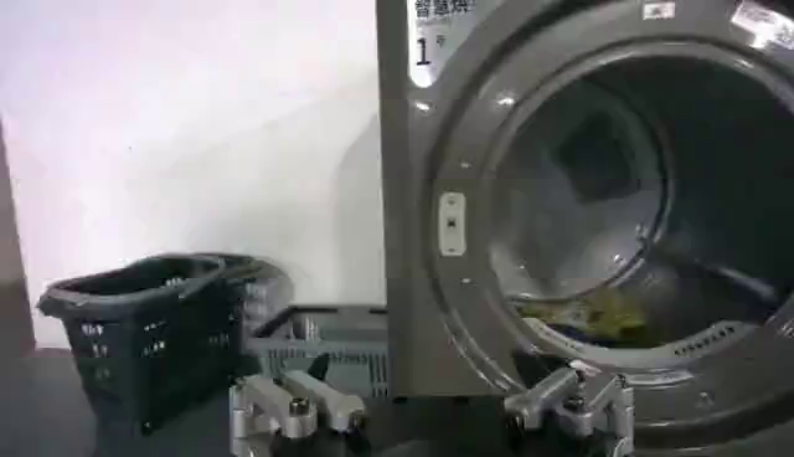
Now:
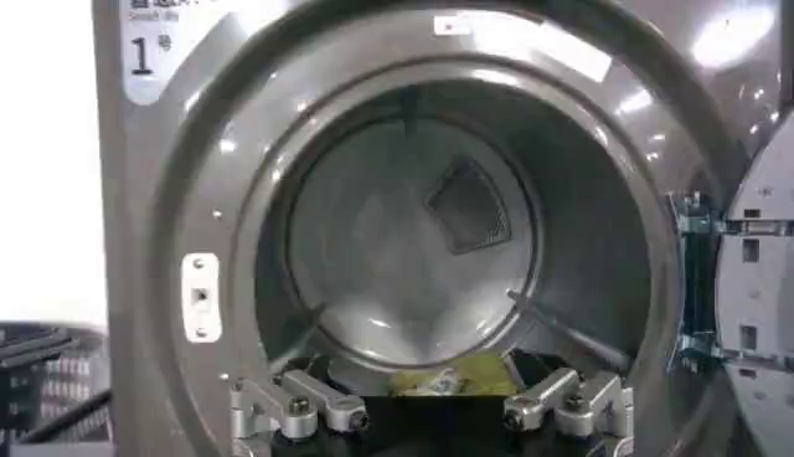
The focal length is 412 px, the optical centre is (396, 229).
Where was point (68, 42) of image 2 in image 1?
[248, 23]
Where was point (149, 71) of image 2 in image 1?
[428, 62]
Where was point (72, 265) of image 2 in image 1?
[253, 210]
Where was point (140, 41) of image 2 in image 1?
[423, 41]
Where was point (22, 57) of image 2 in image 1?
[215, 39]
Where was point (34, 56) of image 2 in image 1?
[223, 37]
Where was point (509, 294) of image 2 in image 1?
[637, 239]
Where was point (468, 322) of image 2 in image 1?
[593, 264]
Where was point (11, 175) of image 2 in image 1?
[208, 137]
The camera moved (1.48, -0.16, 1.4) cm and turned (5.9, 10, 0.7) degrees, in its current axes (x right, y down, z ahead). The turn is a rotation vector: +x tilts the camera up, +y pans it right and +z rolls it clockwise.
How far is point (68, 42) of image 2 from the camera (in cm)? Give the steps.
In image 1: (248, 23)
Lens distortion: small
Corrected for the turn = (248, 23) rotated by (-5.9, -10, -0.7) degrees = (167, 62)
Parallax in x = 167 − 68 = 99 px
Pixels from centre = 167 − 396 = -229 px
Depth = (focal length × move right − pixels from centre × move ahead) / parallax = (412 × 1.48 − (-229) × 1.4) / 99 = (609.76 − (-320.6)) / 99 = 930.36 / 99 = 9.4 cm
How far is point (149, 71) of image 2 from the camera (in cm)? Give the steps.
In image 1: (428, 62)
Lens distortion: small
Corrected for the turn = (428, 62) rotated by (-5.9, -10, -0.7) degrees = (354, 109)
Parallax in x = 354 − 149 = 205 px
Pixels from centre = 354 − 396 = -42 px
Depth = (focal length × move right − pixels from centre × move ahead) / parallax = (412 × 1.48 − (-42) × 1.4) / 205 = (609.76 − (-58.8)) / 205 = 668.56 / 205 = 3.3 cm
